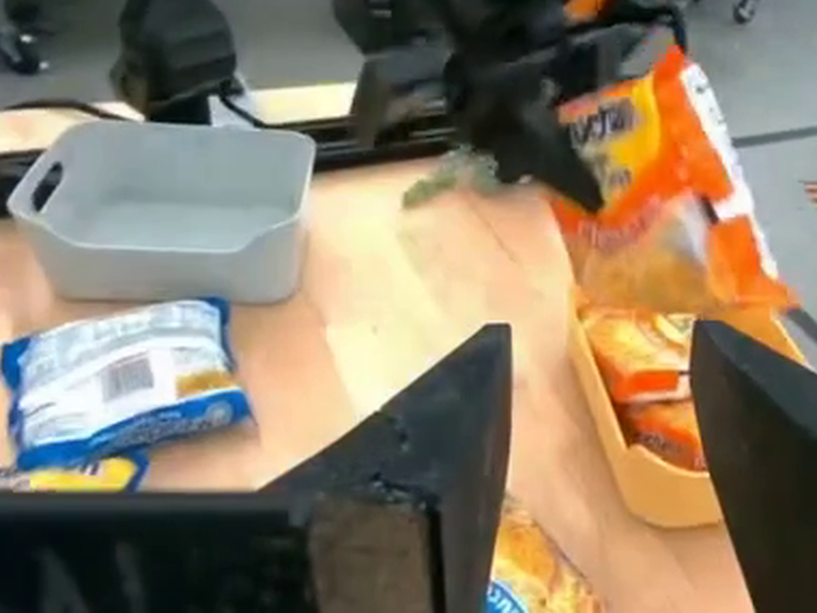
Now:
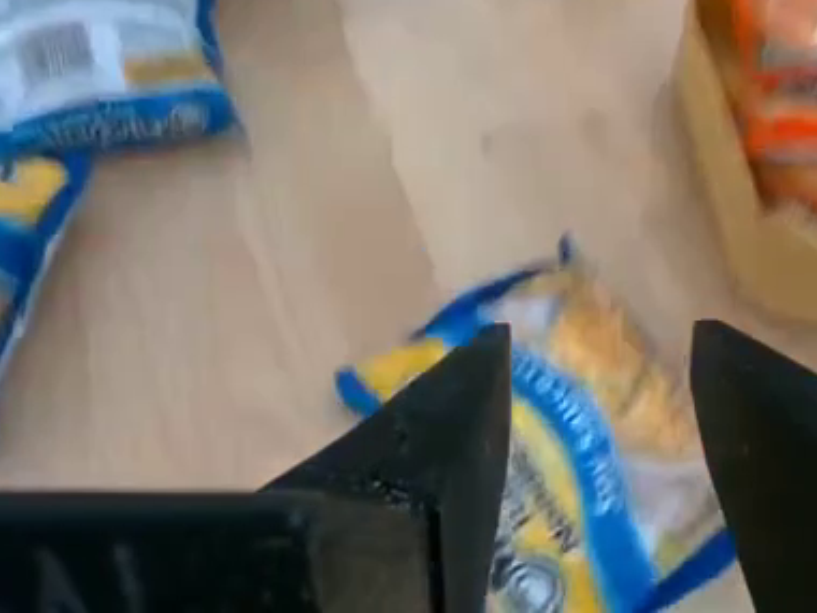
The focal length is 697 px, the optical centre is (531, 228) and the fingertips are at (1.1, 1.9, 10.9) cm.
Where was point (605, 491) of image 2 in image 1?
out of view
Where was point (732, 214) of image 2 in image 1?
[611, 445]
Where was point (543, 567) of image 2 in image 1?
out of view
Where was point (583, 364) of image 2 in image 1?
[513, 572]
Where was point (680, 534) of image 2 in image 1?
out of view
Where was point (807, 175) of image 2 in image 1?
[657, 413]
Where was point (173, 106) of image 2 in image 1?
[207, 407]
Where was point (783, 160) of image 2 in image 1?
[640, 403]
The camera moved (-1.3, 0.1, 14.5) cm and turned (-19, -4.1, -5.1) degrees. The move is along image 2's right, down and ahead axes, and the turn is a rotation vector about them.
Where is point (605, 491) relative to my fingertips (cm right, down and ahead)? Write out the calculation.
Match in image 1: out of view, so can't triangulate
Depth by eye ≈ 24.5 cm
Right of the camera = (x − centre x) × depth ÷ focal length = (605 − 531) × 24.5 ÷ 697 = 2.6 cm
Down from the camera = (y − centre y) × depth ÷ focal length = (491 − 228) × 24.5 ÷ 697 = 9.2 cm
From the fingertips = (right, down, depth) − fingertips = (2.6, 9.2, 24.5) − (1.1, 1.9, 10.9) = (1.5, 7.3, 13.6) cm
Between the fingers? no
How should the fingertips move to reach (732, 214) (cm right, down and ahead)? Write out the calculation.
Match in image 1: (611, 445)
Lens distortion: small
Corrected for the turn = (611, 445) rotated by (19, 4.1, 5.1) degrees = (649, 216)
Parallax in x = 649 − 732 = -83 px
Pixels from centre = 649 − 531 = 118 px
Depth = (focal length × move right − pixels from centre × move ahead) ÷ parallax = (697 × (-1.3) − 118 × 14.5) ÷ (-83) = (-906.1 − 1711) ÷ (-83) = -2617.1 ÷ (-83) = 31.5 cm
Right of the camera = (x − centre x) × depth ÷ focal length = (732 − 531) × 31.5 ÷ 697 = 9.1 cm
Down from the camera = (y − centre y) × depth ÷ focal length = (214 − 228) × 31.5 ÷ 697 = -0.6 cm
From the fingertips = (right, down, depth) − fingertips = (9.1, -0.6, 31.5) − (1.1, 1.9, 10.9) = (8.0, -2.5, 20.6) cm
Between the fingers? no
